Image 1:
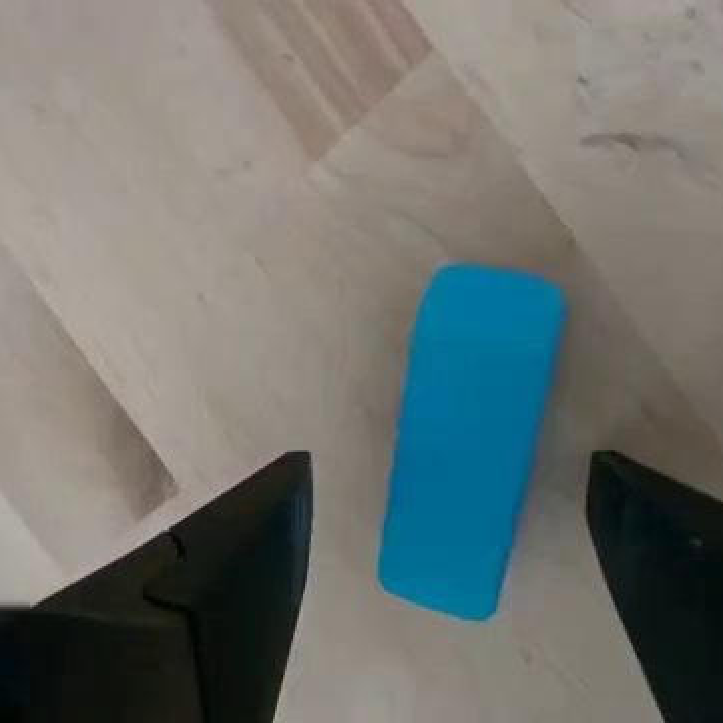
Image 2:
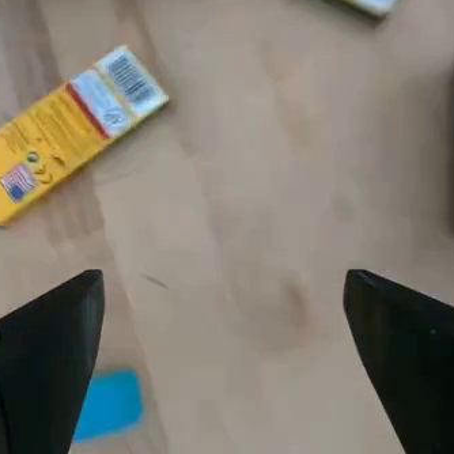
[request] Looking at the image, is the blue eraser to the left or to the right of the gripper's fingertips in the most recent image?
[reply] left
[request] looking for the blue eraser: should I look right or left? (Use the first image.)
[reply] right
